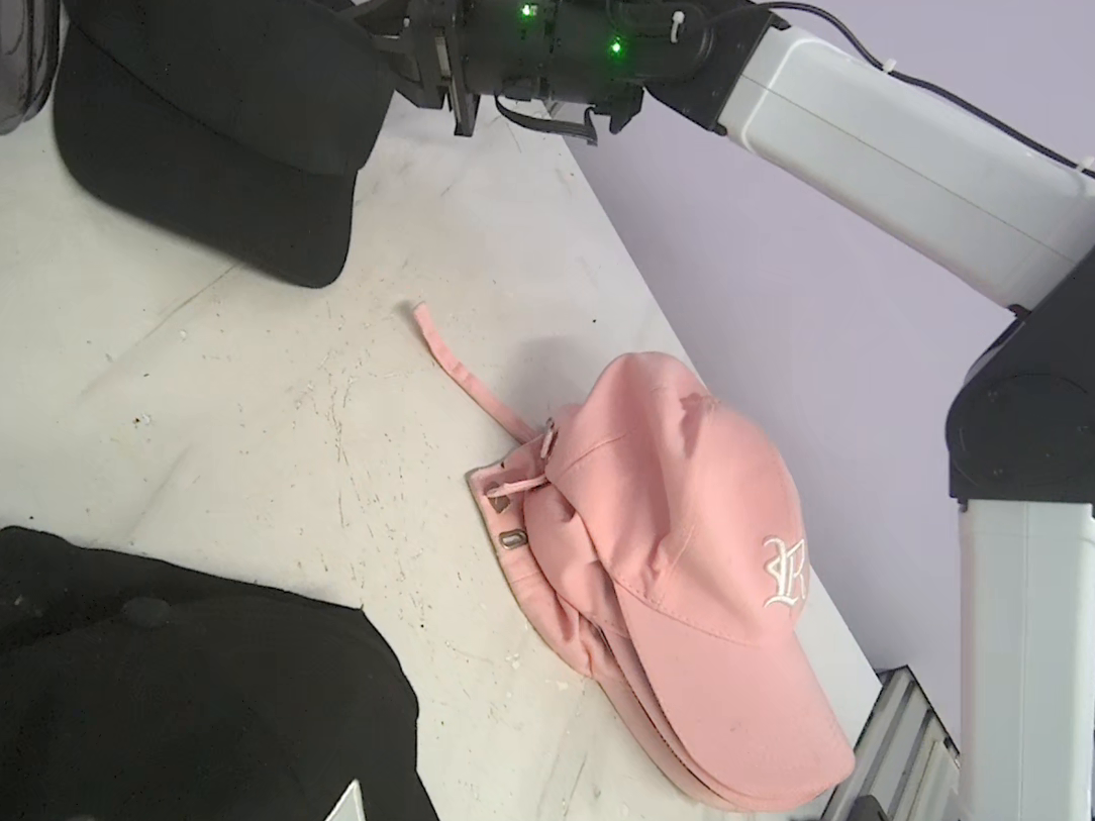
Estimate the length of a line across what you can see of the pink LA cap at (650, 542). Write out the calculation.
Real span: about 18.2 cm
Edges: (514, 588), (796, 494)
Span in pixels = sqrt((796 - 514)^2 + (588 - 494)^2) = 297 px
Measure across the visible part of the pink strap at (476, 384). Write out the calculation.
Real span: about 11.5 cm
Edges: (413, 313), (527, 441)
Span in pixels = sqrt((527 - 413)^2 + (441 - 313)^2) = 171 px
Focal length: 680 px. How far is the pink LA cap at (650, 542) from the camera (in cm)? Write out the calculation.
Depth = focal length * real span / span in pixels = 680 * 18.2 / 297 = 41.7 cm
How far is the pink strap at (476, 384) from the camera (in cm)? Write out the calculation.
Depth = focal length * real span / span in pixels = 680 * 11.5 / 171 = 45.7 cm
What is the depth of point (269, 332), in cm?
39.0
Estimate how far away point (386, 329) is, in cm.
45.4
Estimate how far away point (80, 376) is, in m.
0.311
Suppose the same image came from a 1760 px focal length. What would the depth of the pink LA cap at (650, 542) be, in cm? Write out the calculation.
Depth = focal length * real span / span in pixels = 1760 * 18.2 / 297 = 107.9 cm
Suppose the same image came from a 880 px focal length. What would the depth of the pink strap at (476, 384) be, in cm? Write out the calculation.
Depth = focal length * real span / span in pixels = 880 * 11.5 / 171 = 59.2 cm
